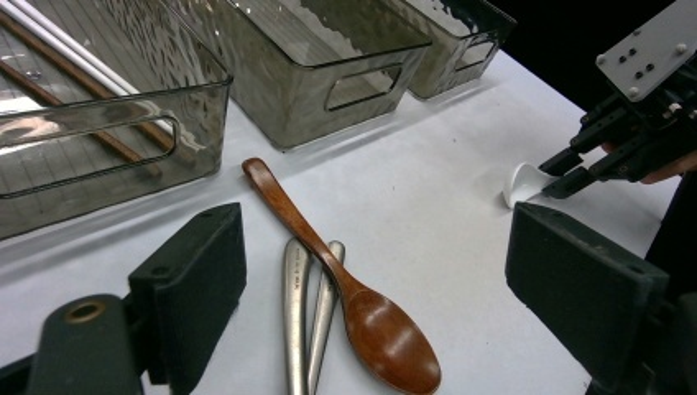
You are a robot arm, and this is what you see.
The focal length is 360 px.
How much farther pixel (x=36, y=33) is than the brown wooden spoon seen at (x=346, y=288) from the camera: 6 centimeters.
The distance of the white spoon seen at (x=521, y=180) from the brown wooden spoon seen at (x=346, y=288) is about 21 centimeters.
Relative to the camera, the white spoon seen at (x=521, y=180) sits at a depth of 33 centimeters.
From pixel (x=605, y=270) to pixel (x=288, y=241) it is 18 centimeters.
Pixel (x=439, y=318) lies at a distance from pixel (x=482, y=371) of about 4 centimeters.
